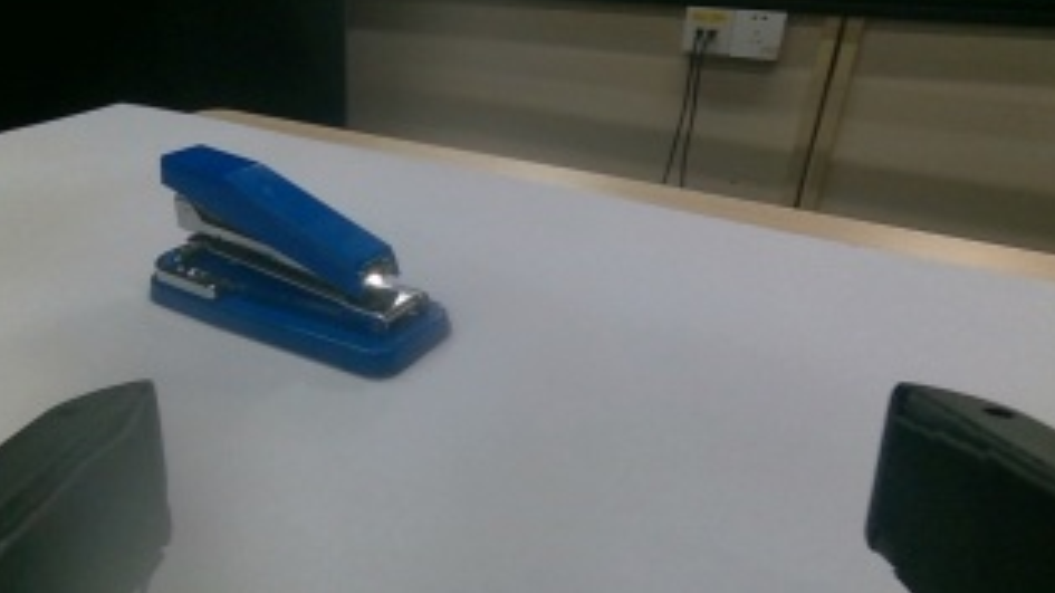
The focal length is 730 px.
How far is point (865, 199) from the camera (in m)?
1.340
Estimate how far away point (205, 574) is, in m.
0.187
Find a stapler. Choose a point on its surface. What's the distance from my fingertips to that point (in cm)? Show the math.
Where the fingertips would meet: at (505, 399), depth ~ 11.2 cm
Stapler: at (283, 276), depth ~ 28.7 cm
Forward = object depth - fingertip depth = 28.7 - 11.2 = 17.5 cm
Right of the fingertips ~ -7.4 cm
Down from the fingertips ~ -3.8 cm
Straight-line distance = sqrt(forward**2 + right**2 + down**2) = sqrt(17.5**2 + (-7.4)**2 + (-3.8)**2) = 19.4 cm
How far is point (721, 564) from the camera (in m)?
0.188
